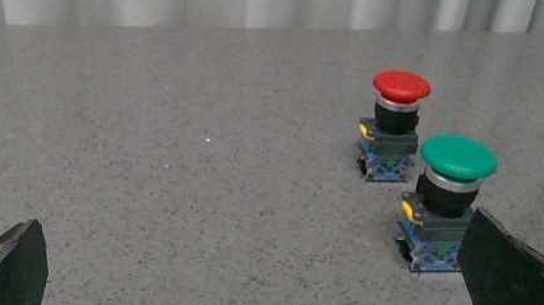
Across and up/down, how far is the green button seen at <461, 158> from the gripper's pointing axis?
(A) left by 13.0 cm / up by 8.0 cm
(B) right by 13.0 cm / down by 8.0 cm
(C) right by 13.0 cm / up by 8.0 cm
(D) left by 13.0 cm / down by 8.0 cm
B
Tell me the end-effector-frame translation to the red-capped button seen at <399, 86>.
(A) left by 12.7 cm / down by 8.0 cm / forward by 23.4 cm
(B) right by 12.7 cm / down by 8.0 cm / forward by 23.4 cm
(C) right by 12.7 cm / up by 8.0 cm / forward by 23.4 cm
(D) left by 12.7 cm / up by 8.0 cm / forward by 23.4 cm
B
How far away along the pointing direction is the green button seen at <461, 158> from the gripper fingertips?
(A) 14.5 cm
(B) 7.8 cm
A
